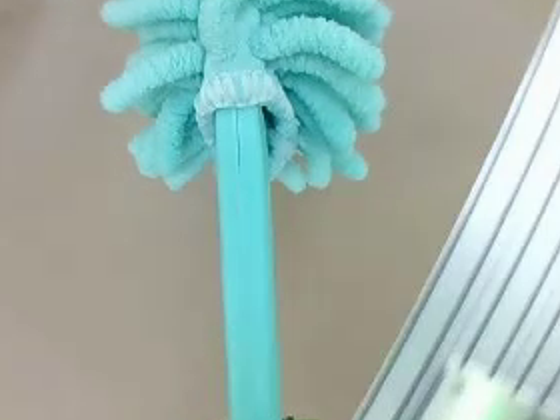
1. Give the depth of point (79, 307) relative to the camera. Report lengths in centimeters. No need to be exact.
Point (79, 307) sits about 48 cm away.
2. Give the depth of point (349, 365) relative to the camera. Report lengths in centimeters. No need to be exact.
Point (349, 365) sits about 49 cm away.
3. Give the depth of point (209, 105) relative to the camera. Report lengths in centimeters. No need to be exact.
Point (209, 105) sits about 13 cm away.
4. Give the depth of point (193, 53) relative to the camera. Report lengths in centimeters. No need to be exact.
Point (193, 53) sits about 14 cm away.
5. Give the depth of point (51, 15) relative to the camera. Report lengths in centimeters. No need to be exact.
Point (51, 15) sits about 45 cm away.
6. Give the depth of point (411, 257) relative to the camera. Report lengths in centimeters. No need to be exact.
Point (411, 257) sits about 48 cm away.
